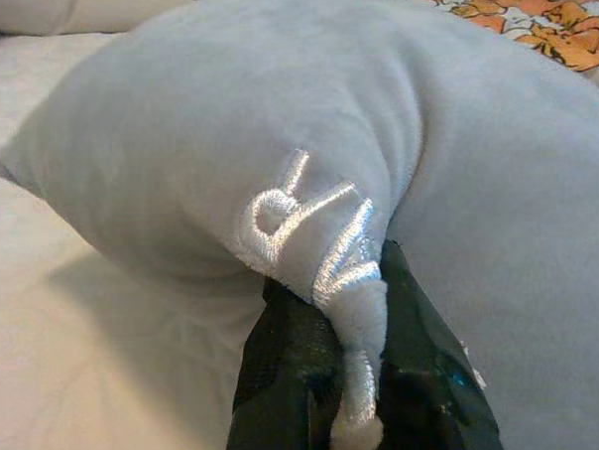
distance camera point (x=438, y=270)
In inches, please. Around 4.1 inches.
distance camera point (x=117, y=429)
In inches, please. Around 9.1 inches.
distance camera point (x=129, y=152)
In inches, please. Around 5.2 inches.
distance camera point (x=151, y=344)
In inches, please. Around 10.7 inches.
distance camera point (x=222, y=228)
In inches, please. Around 3.3 inches.
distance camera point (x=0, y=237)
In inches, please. Around 14.0 inches.
